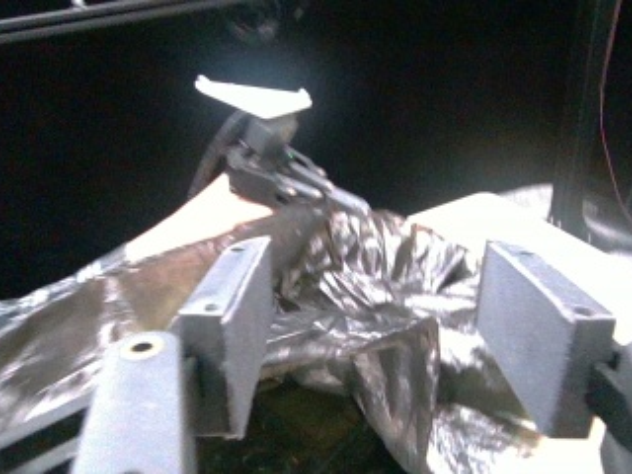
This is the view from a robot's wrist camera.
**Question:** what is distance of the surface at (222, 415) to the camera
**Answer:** ~7.4 centimetres

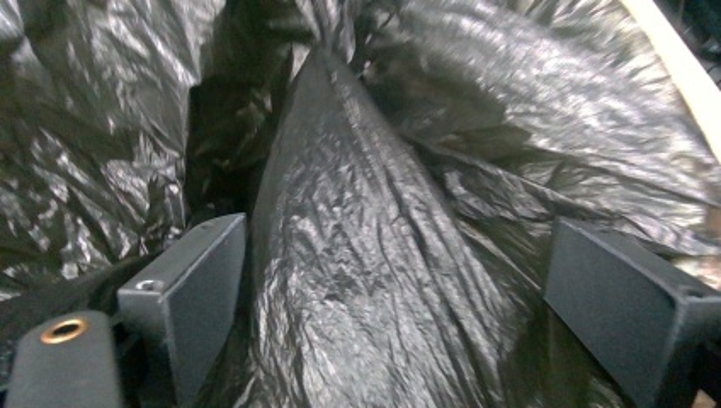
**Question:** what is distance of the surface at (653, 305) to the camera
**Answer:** ~6.6 centimetres

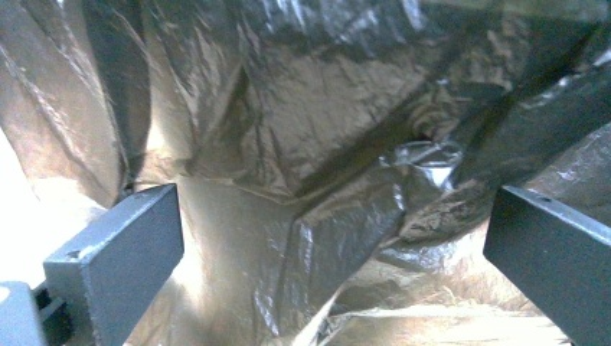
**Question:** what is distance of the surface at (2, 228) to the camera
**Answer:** ~22.5 centimetres

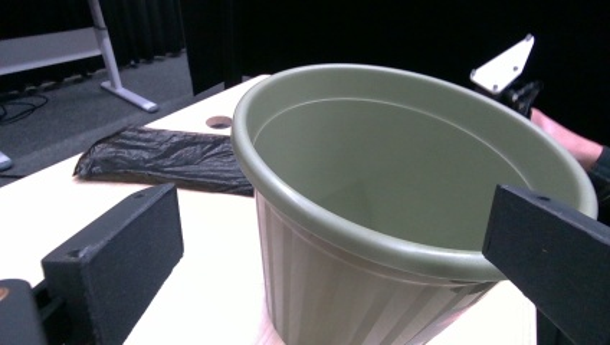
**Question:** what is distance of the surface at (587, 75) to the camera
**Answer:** ~73.2 centimetres

